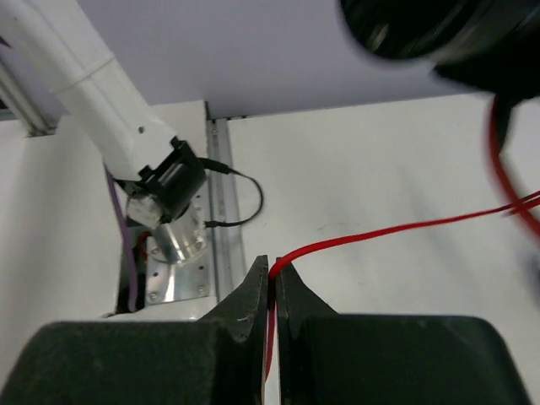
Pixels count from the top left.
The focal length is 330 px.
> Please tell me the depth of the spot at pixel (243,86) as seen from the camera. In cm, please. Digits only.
62.5
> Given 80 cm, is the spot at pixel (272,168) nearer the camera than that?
Yes.
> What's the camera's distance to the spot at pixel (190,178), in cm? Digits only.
35.3
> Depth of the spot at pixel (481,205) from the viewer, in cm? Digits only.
50.5
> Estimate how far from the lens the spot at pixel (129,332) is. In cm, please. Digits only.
3.3
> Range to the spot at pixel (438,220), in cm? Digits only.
49.0
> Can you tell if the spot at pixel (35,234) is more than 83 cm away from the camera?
No.
